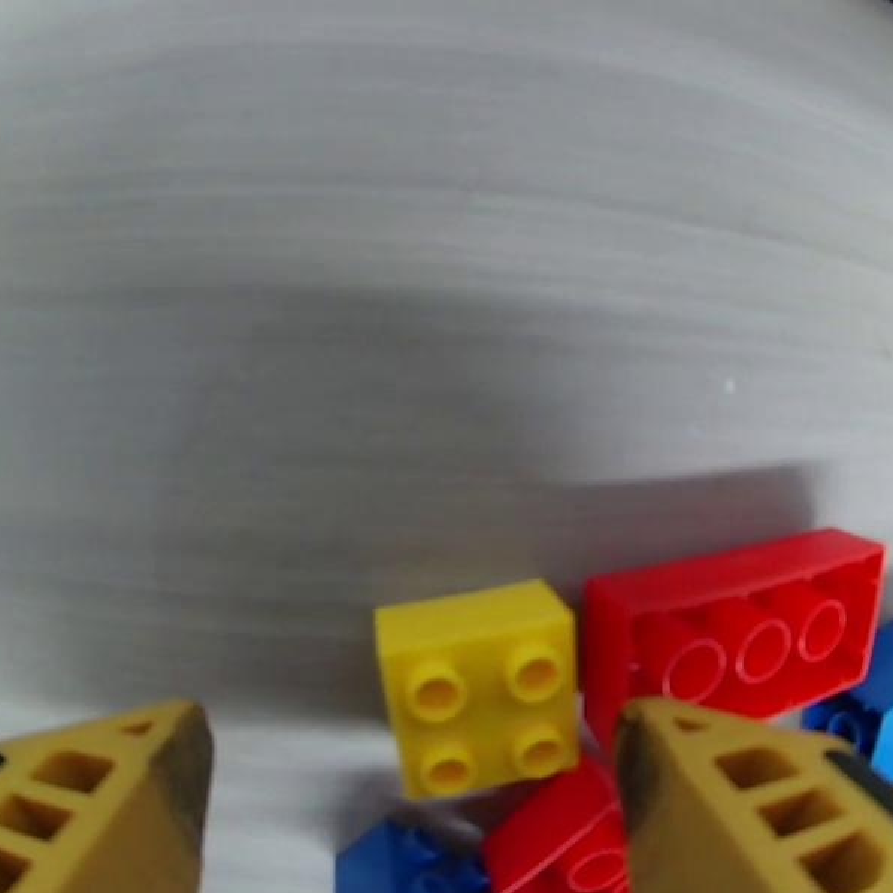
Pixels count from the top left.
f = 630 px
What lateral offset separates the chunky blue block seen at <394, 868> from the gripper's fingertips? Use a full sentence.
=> To line the gripper up with the chunky blue block seen at <394, 868>, it needs to move 0.4 cm left.
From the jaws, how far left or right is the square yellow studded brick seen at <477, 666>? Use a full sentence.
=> The lateral offset of the square yellow studded brick seen at <477, 666> from the gripper fingertips is 0.9 cm right.
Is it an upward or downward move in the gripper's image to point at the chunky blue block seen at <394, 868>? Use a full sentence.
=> From the wrist cam's viewpoint, getting the tool on the chunky blue block seen at <394, 868> means going down.
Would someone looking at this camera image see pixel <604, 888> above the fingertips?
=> No.
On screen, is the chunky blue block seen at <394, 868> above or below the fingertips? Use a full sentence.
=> In the image, the chunky blue block seen at <394, 868> is below the fingertips.
